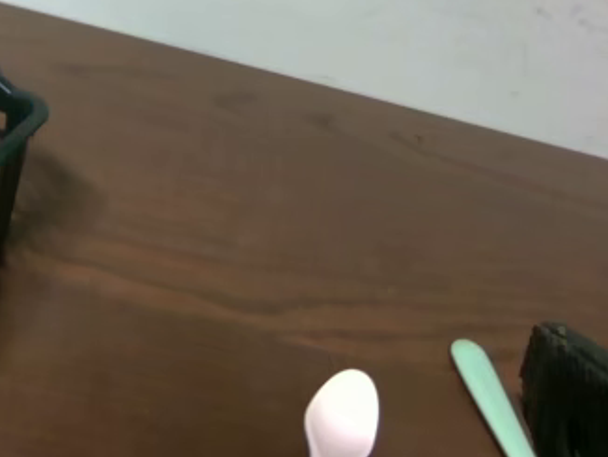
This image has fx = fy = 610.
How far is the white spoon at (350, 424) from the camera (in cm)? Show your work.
Real size: about 3.5 cm
Endpoints: (304, 424), (377, 424)
Apparent size = 377 - 304 = 73 px
Distance = focal length * real size / apparent size = 610 * 3.5 / 73 = 29.2 cm
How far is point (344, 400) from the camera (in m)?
0.29
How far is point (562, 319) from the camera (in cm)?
39.8
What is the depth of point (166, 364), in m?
0.29
